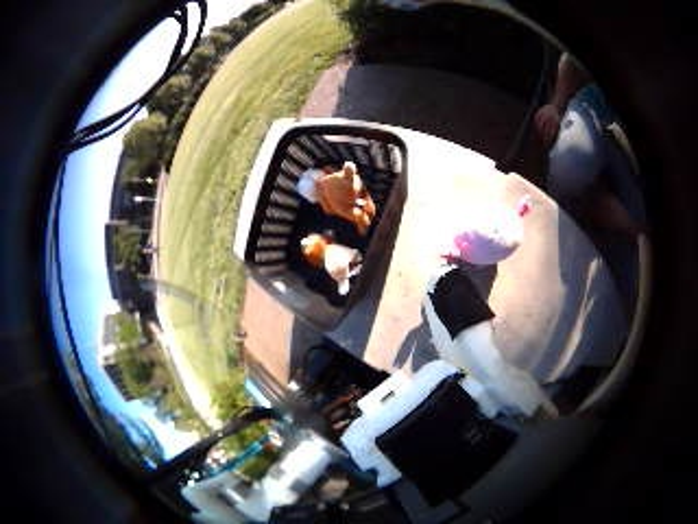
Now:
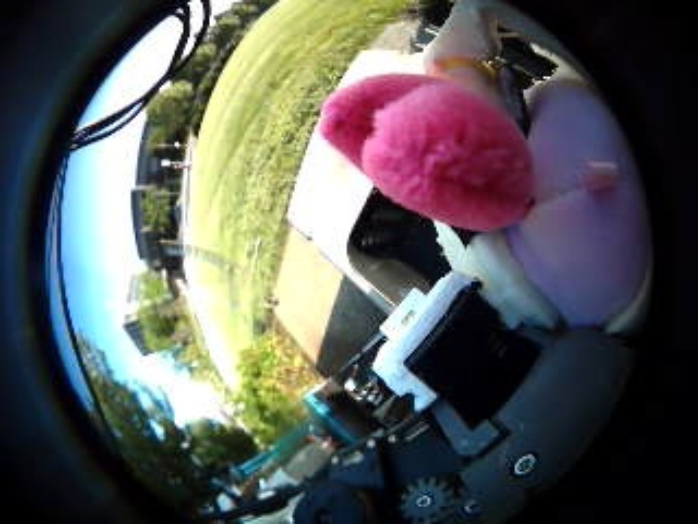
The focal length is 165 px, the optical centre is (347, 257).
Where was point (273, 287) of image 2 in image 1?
[241, 319]
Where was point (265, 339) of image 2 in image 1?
[237, 372]
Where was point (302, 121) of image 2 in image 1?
hidden
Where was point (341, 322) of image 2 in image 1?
[301, 344]
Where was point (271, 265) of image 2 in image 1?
[237, 299]
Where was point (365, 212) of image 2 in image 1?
[250, 241]
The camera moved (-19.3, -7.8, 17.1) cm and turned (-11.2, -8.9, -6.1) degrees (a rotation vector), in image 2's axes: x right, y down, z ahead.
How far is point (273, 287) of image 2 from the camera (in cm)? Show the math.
Same point in image 1: (241, 319)
Lens distortion: too large to triangulate
Depth by eye ≈ 180.1 cm
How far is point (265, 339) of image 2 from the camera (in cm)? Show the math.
Same point in image 1: (237, 372)
Lens distortion: too large to triangulate
Depth by eye ≈ 183.0 cm
